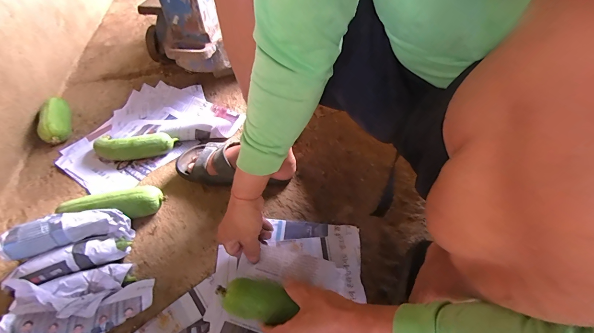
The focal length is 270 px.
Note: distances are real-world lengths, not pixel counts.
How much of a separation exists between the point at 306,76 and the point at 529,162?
10.67 inches

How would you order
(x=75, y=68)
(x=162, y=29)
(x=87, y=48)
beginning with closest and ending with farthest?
(x=162, y=29), (x=75, y=68), (x=87, y=48)

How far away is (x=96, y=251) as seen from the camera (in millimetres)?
487

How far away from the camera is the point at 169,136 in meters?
0.710

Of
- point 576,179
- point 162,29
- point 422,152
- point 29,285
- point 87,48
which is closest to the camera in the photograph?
point 576,179

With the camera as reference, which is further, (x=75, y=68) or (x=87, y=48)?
(x=87, y=48)

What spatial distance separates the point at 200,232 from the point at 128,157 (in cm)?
29.3

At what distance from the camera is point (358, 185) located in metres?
0.669

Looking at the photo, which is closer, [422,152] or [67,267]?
[422,152]

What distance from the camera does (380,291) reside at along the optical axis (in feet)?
1.689

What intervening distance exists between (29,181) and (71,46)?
0.657 meters

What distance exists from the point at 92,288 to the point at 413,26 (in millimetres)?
603

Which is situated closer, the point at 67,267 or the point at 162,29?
the point at 67,267

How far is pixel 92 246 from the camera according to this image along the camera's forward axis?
0.486m

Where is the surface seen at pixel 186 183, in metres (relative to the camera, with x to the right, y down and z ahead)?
(-0.268, 0.041, 0.669)

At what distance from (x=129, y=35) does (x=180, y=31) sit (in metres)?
0.712

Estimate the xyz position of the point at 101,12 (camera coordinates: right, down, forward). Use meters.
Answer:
(-1.032, -0.816, 1.462)

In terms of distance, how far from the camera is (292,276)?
0.495 meters

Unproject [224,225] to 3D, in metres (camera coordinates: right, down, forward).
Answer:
(-0.121, 0.099, 0.458)

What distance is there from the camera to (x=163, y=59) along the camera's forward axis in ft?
3.320

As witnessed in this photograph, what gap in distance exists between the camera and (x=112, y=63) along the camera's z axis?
1.080 meters

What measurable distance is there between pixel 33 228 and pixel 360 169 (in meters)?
0.669

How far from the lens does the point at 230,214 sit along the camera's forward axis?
1.479 feet
